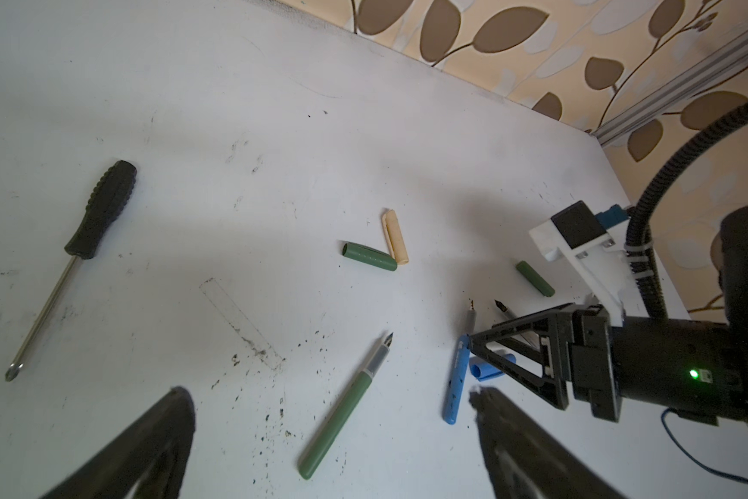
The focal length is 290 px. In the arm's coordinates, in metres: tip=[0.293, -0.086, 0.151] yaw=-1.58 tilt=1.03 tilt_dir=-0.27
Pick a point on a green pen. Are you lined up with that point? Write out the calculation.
Green pen: at (321, 444)
Spot straight below the gripper: (255, 409)
Offset right in the picture ~ 0.048 m
Offset up in the picture ~ -0.021 m
Picture right, in the arm's axes = (cos(yaw), sin(yaw)) = (cos(-1.58), sin(-1.58)) = (-0.009, -1.000)
Picture up, in the arm's axes = (-sin(yaw), cos(yaw)) = (1.000, -0.009)
Move = offset right * picture right + offset up * picture up = 0.048 * (-0.009, -1.000) + (-0.021) * (1.000, -0.009) = (-0.021, -0.048) m
New position = tip + move = (0.293, -0.086) + (-0.021, -0.048) = (0.272, -0.134) m
Length of the move = sqrt((-0.021)**2 + (-0.048)**2) = 0.052 m
Lined up (within 0.02 m)? 0.052 >= 0.02, so no
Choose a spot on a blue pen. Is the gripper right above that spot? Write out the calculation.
Blue pen: at (462, 349)
Spot straight below the gripper: (255, 409)
Offset right in the picture ~ 0.198 m
Offset up in the picture ~ 0.050 m
Picture right, in the arm's axes = (cos(yaw), sin(yaw)) = (cos(-1.58), sin(-1.58)) = (-0.009, -1.000)
Picture up, in the arm's axes = (-sin(yaw), cos(yaw)) = (1.000, -0.009)
Move = offset right * picture right + offset up * picture up = 0.198 * (-0.009, -1.000) + 0.050 * (1.000, -0.009) = (0.048, -0.198) m
New position = tip + move = (0.293, -0.086) + (0.048, -0.198) = (0.341, -0.284) m
Length of the move = sqrt(0.048**2 + (-0.198)**2) = 0.204 m
Lined up (within 0.02 m)? 0.204 >= 0.02, so no
